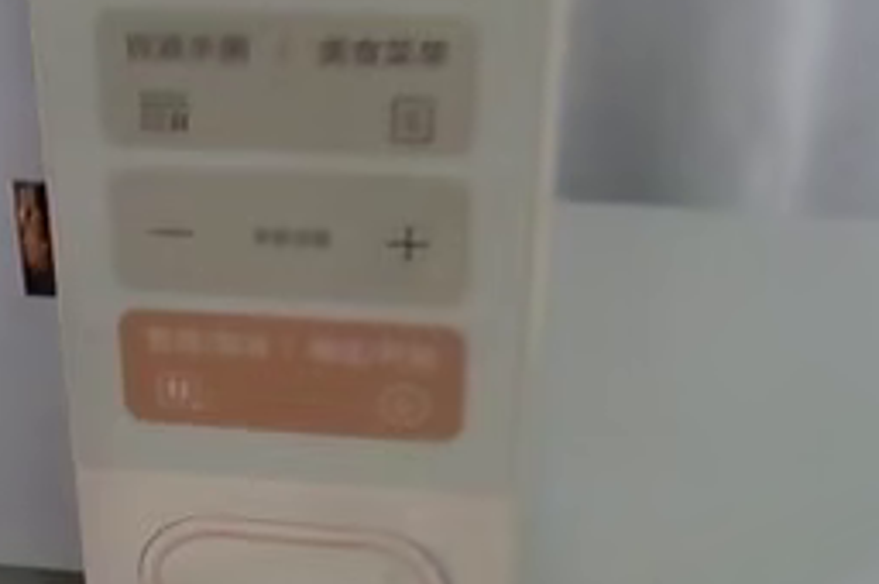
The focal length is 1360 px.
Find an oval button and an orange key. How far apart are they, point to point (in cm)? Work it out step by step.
Oval button: pixel (300, 582), depth ~ 25.1 cm
Orange key: pixel (293, 383), depth ~ 23.1 cm
Gap in the image plane ~ 4.0 cm
Depth gap = 25.1 - 23.1 = 2.0 cm
Straight-line distance = sqrt(gap in the image plane**2 + depth gap**2) = sqrt(4.0**2 + 2.0**2) = 4.5 cm
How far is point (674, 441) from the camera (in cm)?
35.7
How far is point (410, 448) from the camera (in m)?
0.234
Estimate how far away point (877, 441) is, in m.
0.356
